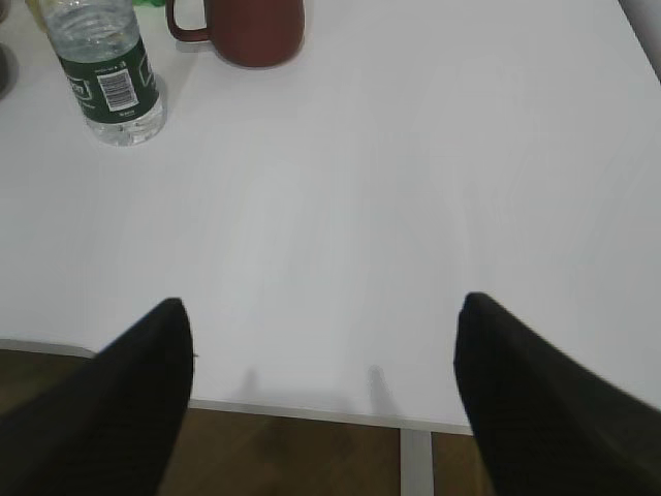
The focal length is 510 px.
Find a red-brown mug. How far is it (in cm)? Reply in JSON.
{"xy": [255, 33], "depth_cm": 37.4}
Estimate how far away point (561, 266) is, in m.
0.289
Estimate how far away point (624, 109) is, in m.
0.374
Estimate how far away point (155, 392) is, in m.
0.097
